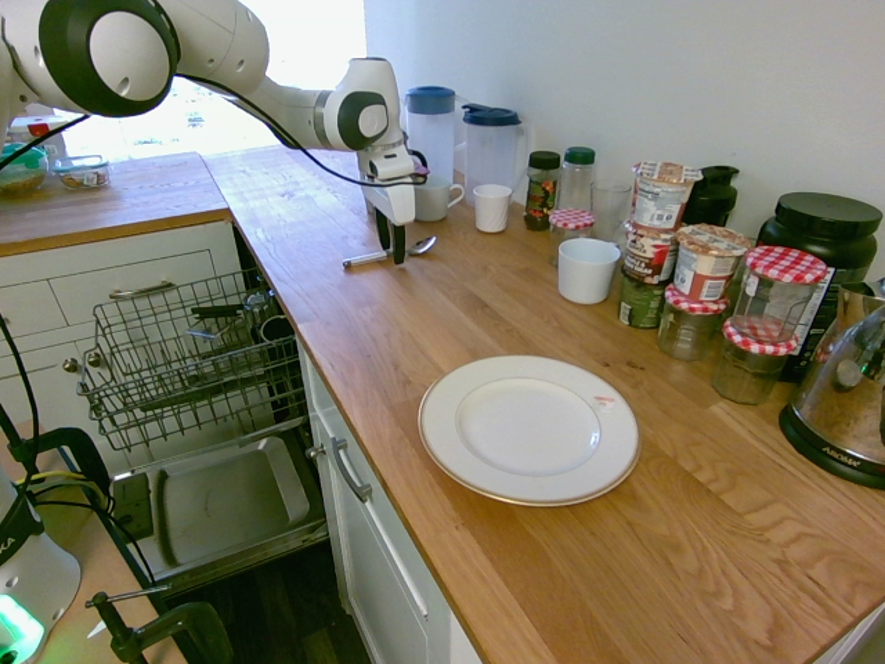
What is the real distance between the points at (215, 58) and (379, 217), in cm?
48.1
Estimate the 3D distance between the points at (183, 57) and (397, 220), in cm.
40.6
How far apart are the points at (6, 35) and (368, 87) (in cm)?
46.8
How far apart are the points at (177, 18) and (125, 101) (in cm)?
12.9
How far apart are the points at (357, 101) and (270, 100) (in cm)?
13.1
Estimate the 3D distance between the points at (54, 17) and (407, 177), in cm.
53.4
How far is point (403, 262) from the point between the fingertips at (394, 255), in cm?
4.7
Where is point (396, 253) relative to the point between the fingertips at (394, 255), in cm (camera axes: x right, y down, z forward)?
0.8, 0.6, -5.8
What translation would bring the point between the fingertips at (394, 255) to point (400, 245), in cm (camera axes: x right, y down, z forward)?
1.6, -0.8, -6.6
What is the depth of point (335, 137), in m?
0.792
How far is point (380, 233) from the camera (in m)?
1.047
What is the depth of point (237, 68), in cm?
59.4
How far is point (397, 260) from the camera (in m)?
0.991
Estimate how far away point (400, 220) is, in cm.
89.7
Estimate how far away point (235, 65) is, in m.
0.590
